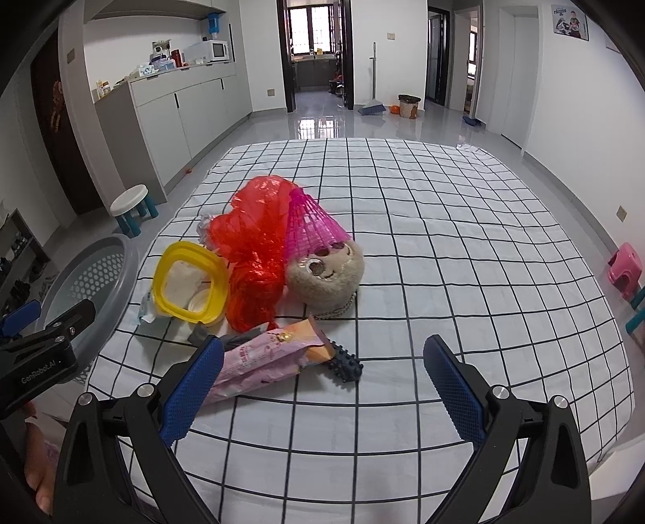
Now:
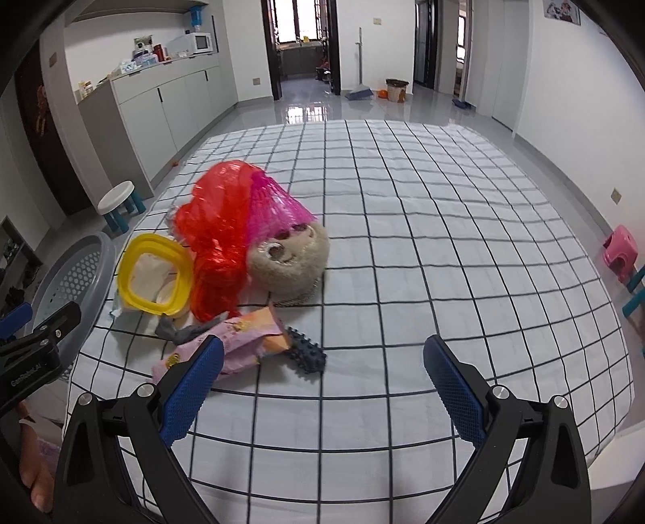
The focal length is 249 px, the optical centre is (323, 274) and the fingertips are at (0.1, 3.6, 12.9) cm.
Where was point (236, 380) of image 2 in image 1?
[274, 388]
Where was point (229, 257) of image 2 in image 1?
[269, 270]
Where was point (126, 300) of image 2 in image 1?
[160, 306]
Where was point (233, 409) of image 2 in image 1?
[270, 416]
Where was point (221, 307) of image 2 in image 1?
[260, 318]
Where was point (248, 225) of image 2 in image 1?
[287, 240]
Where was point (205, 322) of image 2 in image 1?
[243, 332]
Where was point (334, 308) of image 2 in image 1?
[367, 322]
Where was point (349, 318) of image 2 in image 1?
[381, 332]
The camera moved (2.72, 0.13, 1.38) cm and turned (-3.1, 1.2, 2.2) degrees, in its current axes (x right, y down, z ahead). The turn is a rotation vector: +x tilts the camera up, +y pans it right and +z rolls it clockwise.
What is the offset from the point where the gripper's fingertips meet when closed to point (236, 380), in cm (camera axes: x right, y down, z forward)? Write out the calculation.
Same point in image 1: (274, 388)
Lens distortion: too large to triangulate
Depth by eye ≈ 17.1 cm
Right of the camera ≈ -6.8 cm
Down from the camera ≈ 8.1 cm
From the fingertips = (right, down, depth) − fingertips = (-6.8, 8.1, 17.1) − (0.1, 3.6, 12.9) = (-6.9, 4.5, 4.2) cm
Between the fingers? no
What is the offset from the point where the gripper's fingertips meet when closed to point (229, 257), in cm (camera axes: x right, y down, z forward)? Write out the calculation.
Same point in image 1: (269, 270)
Lens distortion: too large to triangulate
Depth by eye ≈ 20.1 cm
Right of the camera ≈ -8.1 cm
Down from the camera ≈ -1.5 cm
From the fingertips = (right, down, depth) − fingertips = (-8.1, -1.5, 20.1) − (0.1, 3.6, 12.9) = (-8.2, -5.1, 7.2) cm
Between the fingers? no
